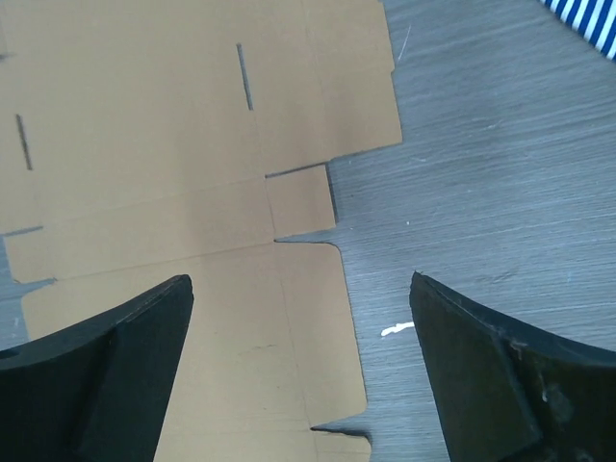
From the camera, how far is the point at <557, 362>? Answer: Roughly 6.3 centimeters from the viewpoint.
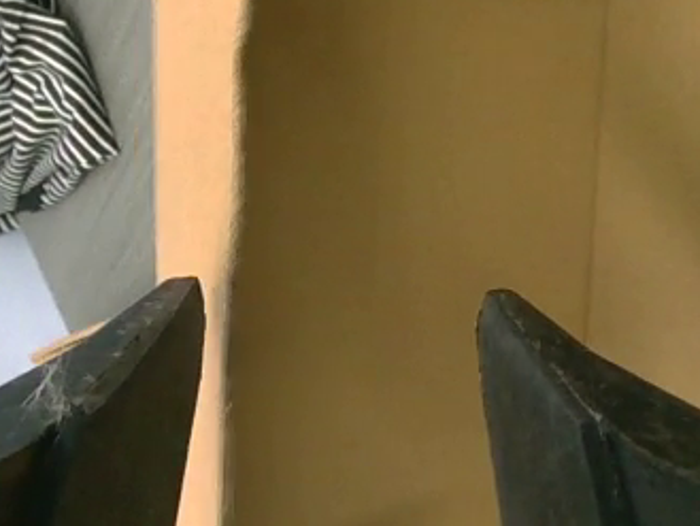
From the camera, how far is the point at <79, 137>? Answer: Roughly 57.2 centimeters from the viewpoint.
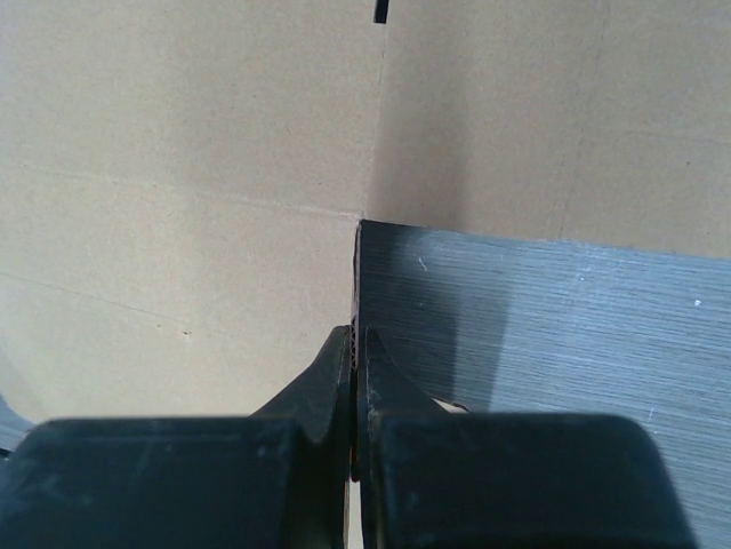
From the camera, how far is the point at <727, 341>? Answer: Roughly 19.6 centimeters from the viewpoint.
